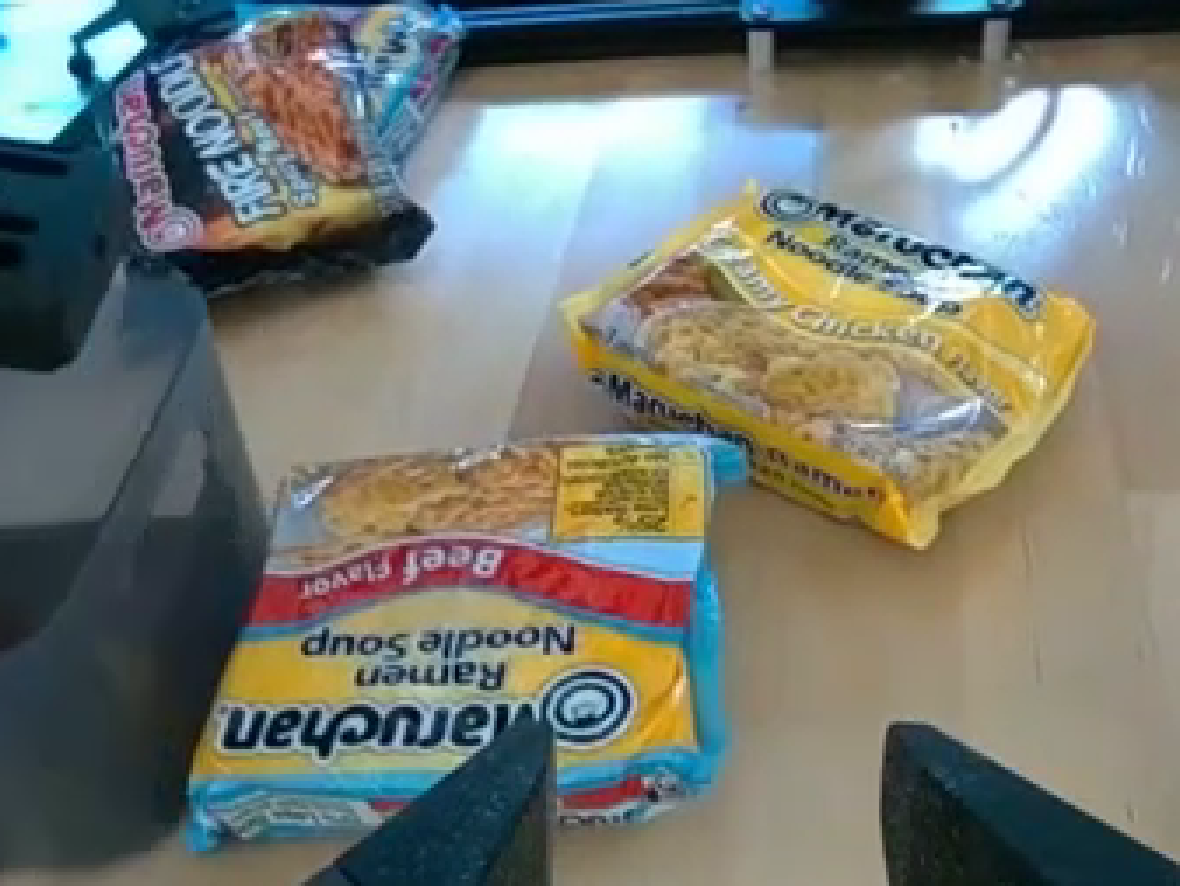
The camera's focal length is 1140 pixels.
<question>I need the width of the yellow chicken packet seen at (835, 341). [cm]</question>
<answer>That'd be about 13.7 centimeters.</answer>
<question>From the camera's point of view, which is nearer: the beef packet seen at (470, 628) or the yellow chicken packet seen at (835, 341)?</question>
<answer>Closer: the beef packet</answer>
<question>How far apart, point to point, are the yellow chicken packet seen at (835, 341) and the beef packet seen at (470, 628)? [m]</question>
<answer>That's roughly 0.141 meters.</answer>
